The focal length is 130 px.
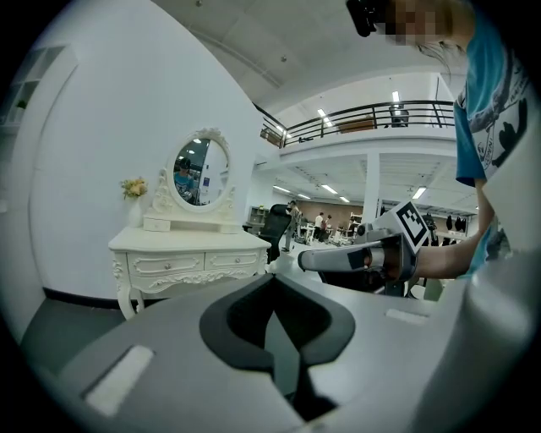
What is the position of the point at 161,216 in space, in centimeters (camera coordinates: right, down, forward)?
(-71.3, 1.2, 67.7)

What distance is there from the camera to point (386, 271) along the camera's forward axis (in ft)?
0.421

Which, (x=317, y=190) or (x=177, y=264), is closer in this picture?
(x=177, y=264)

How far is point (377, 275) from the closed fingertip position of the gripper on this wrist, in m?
0.144

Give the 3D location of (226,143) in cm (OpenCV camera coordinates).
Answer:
(-39.6, -61.8, 98.0)

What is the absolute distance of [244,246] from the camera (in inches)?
31.91

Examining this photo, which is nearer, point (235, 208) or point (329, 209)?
point (235, 208)

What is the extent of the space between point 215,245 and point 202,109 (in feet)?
3.528

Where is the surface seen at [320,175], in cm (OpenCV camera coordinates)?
(170.1, -139.2, 421.3)

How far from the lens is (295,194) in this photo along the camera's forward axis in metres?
5.164

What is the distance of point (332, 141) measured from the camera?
2288 mm

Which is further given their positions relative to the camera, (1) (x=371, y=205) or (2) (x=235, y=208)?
(1) (x=371, y=205)

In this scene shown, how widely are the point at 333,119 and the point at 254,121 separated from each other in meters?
2.537

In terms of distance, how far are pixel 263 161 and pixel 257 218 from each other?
1991 millimetres

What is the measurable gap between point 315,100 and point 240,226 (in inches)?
198.78

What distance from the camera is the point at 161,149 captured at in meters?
0.678

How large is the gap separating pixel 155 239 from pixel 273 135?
3.790 m

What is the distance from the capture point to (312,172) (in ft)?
13.527

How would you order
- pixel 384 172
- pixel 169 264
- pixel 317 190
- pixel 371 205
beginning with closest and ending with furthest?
pixel 169 264 < pixel 371 205 < pixel 384 172 < pixel 317 190

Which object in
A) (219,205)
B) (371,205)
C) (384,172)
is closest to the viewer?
(219,205)

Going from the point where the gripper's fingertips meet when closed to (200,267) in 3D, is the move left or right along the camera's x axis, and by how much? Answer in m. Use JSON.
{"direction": "left", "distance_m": 0.414}

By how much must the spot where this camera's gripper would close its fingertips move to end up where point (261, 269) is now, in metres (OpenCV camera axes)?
(-0.091, 0.372, 0.844)

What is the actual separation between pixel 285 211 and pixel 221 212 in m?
0.934

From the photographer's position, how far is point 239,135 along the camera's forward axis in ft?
3.504

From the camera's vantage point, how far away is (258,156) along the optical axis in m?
3.309

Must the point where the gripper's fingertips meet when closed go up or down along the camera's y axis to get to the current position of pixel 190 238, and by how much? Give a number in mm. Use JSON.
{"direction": "down", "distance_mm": 93}

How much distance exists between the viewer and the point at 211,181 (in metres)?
1.008
